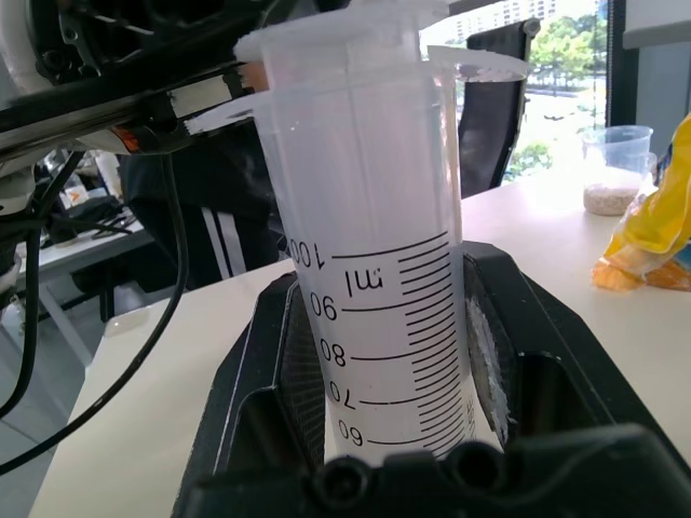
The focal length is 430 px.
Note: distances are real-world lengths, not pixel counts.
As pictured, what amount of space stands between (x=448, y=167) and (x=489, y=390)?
39mm

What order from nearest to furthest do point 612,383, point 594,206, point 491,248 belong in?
point 612,383 → point 491,248 → point 594,206

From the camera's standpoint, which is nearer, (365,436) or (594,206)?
(365,436)

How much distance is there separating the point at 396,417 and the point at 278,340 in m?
0.030

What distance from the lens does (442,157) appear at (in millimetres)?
71

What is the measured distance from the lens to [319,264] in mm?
74

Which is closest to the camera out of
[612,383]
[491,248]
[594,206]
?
[612,383]

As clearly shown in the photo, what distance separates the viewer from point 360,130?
0.215 feet

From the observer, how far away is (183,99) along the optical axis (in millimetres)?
95

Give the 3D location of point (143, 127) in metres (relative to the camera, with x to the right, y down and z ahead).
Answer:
(-0.047, -0.031, 0.101)

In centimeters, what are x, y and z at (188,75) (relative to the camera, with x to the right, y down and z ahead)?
(-3.2, -3.9, 9.0)

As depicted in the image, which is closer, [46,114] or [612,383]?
[612,383]

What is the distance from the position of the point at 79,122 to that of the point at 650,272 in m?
0.410

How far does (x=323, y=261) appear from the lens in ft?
0.240

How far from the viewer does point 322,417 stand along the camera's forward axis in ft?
0.261

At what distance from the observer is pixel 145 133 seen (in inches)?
3.99

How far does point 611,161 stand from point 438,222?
19.74 inches

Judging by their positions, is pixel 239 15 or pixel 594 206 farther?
pixel 594 206

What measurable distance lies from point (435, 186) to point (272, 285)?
38mm

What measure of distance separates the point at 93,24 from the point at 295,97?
57 mm

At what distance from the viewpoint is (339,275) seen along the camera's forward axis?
73 mm

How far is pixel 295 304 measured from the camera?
0.080 m

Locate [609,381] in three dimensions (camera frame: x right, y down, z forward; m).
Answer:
(0.038, 0.018, 0.060)
